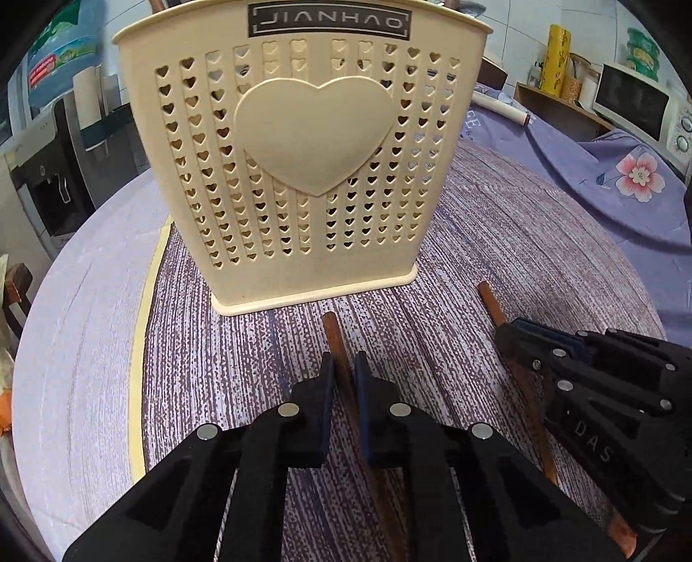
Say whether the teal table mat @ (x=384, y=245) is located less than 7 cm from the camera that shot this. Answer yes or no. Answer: teal table mat not found
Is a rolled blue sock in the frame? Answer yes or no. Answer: no
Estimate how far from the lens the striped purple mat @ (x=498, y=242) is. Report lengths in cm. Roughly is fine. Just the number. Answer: 20
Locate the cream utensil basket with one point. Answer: (x=303, y=173)
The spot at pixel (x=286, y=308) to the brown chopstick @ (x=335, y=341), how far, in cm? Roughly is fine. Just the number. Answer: 4
